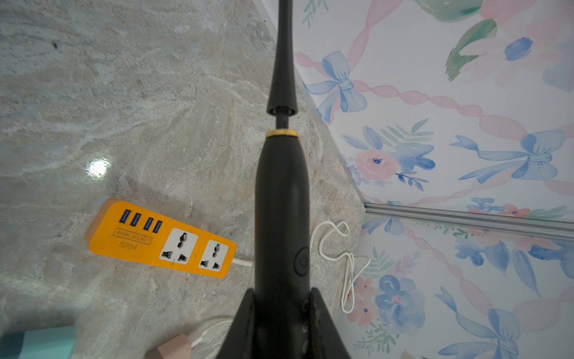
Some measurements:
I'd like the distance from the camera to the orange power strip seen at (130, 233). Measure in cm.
~20.0 cm
